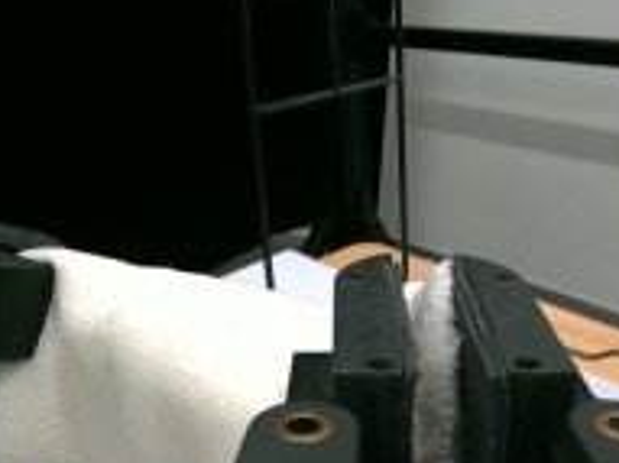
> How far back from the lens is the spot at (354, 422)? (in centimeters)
It's about 6.8 cm away.
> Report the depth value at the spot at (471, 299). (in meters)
It's about 0.091 m away.
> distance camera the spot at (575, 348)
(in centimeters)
Around 50.0 cm.
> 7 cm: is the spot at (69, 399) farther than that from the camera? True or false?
true
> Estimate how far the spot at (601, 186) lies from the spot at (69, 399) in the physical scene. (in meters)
Somewhere around 1.498 m.
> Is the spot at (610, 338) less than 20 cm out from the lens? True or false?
false
